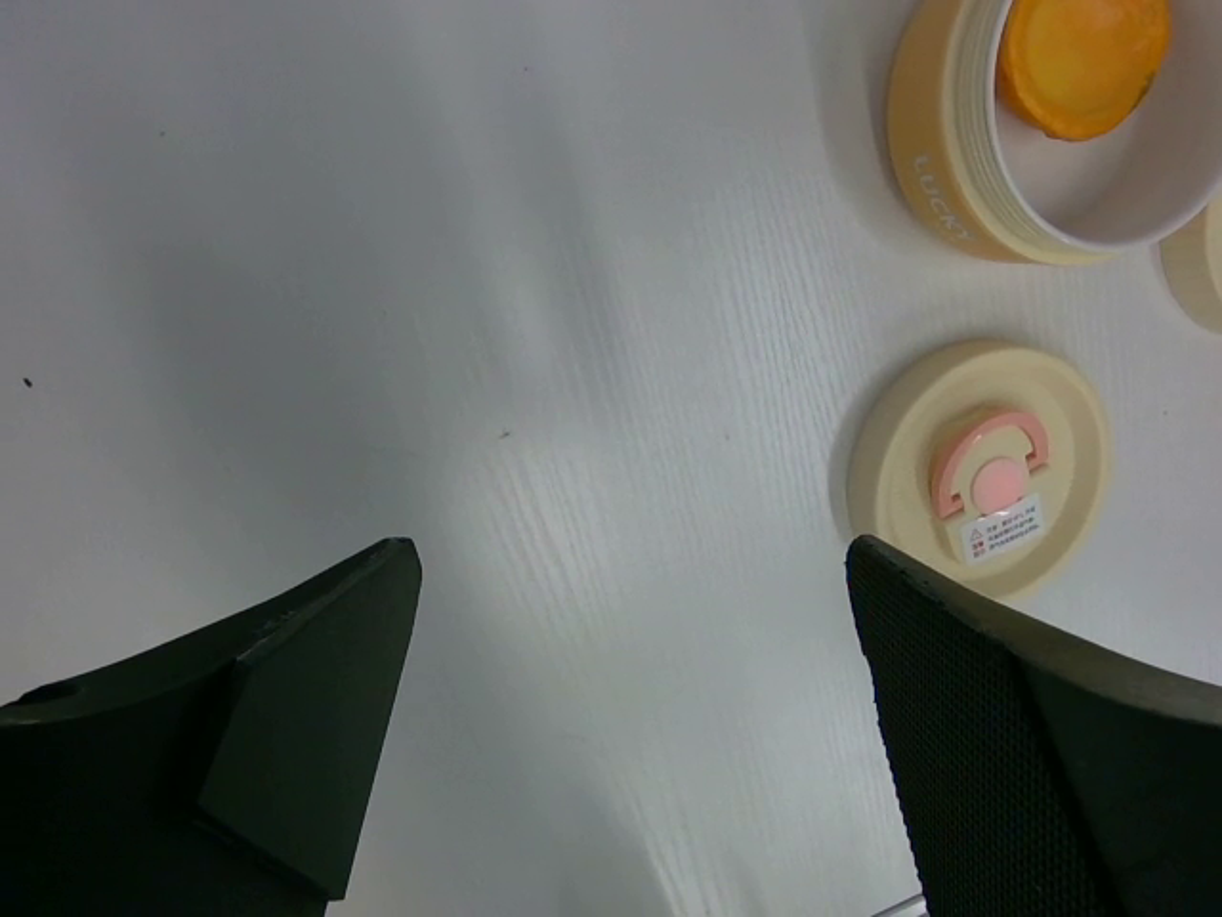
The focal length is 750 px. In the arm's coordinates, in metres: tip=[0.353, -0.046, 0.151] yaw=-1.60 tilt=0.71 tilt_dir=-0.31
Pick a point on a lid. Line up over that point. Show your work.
Lid: at (982, 457)
Spot straight below the gripper: (546, 444)
Gap right in the image ~ 0.175 m
Gap up in the image ~ -0.011 m
Image right, in the arm's axes = (cos(yaw), sin(yaw)) = (cos(-1.60), sin(-1.60)) = (-0.029, -1.000)
Image up, in the arm's axes = (-sin(yaw), cos(yaw)) = (1.000, -0.029)
Move = gap right * image right + gap up * image up = 0.175 * (-0.029, -1.000) + (-0.011) * (1.000, -0.029) = (-0.016, -0.175) m
Target = tip + move = (0.353, -0.046) + (-0.016, -0.175) = (0.337, -0.221) m
Length of the move = sqrt((-0.016)**2 + (-0.175)**2) = 0.176 m
Lined up already (within 0.02 m)? 0.176 >= 0.02, so no
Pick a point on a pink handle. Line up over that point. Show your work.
Pink handle: at (948, 501)
Spot straight below the gripper: (546, 444)
Gap right in the image ~ 0.162 m
Gap up in the image ~ -0.028 m
Image right, in the arm's axes = (cos(yaw), sin(yaw)) = (cos(-1.60), sin(-1.60)) = (-0.029, -1.000)
Image up, in the arm's axes = (-sin(yaw), cos(yaw)) = (1.000, -0.029)
Move = gap right * image right + gap up * image up = 0.162 * (-0.029, -1.000) + (-0.028) * (1.000, -0.029) = (-0.033, -0.161) m
Target = tip + move = (0.353, -0.046) + (-0.033, -0.161) = (0.320, -0.207) m
Length of the move = sqrt((-0.033)**2 + (-0.161)**2) = 0.164 m
Lined up already (within 0.02 m)? 0.164 >= 0.02, so no
